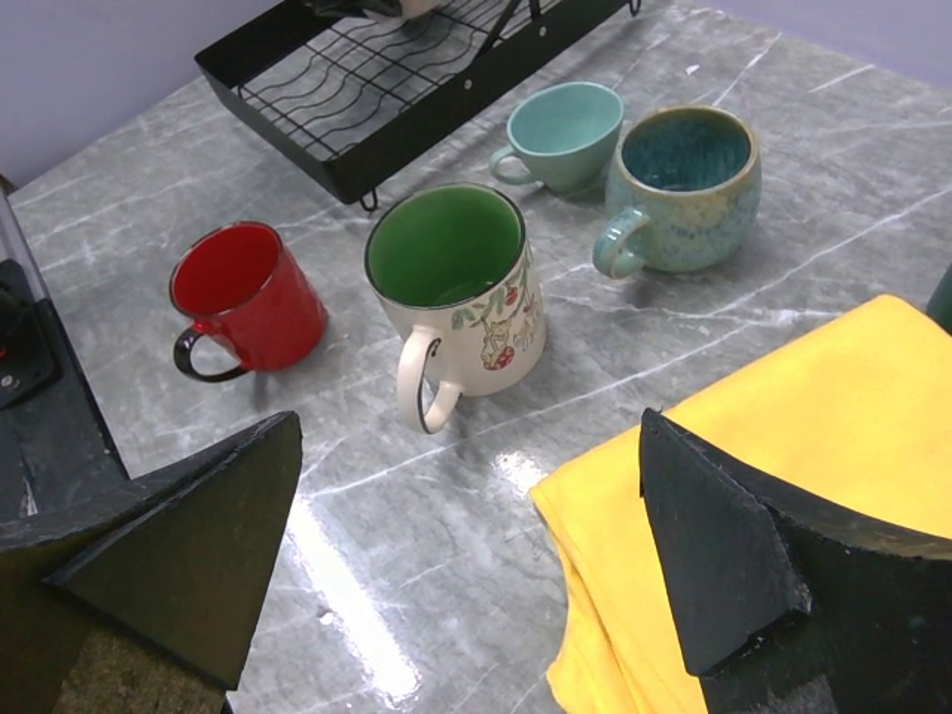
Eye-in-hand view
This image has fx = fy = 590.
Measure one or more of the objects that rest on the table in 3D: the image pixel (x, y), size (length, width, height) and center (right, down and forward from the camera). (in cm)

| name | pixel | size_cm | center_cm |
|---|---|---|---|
| white mug | [451, 268] | [14.0, 10.1, 10.9] | [-0.5, -2.5, 38.9] |
| blue ceramic mug | [683, 185] | [12.9, 9.7, 8.6] | [14.4, -10.3, 41.3] |
| red mug | [240, 287] | [10.7, 8.9, 8.6] | [-18.0, -3.5, 45.5] |

